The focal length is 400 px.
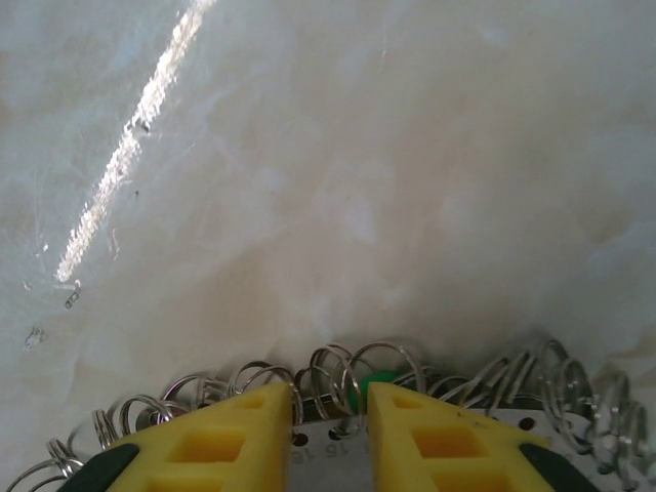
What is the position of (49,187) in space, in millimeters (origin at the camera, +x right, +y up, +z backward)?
(-73, 16, -104)

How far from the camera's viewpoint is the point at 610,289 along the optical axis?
0.362 feet

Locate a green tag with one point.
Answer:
[383,376]

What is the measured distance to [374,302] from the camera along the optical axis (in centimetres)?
11.1

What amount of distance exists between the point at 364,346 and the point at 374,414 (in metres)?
0.033

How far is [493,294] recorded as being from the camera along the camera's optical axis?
0.362ft

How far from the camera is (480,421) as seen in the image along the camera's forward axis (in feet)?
0.232

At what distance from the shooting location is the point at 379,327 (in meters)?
0.112

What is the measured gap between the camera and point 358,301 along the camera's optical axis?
110 millimetres

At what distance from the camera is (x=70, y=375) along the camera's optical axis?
0.114 meters

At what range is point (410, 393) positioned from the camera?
82 millimetres

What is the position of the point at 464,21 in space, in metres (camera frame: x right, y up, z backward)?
(0.033, 0.056, -0.097)

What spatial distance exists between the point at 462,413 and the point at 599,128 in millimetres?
81

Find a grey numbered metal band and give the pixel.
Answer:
[338,446]

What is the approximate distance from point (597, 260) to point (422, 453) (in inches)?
2.96

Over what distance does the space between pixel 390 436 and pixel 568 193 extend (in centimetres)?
8.0
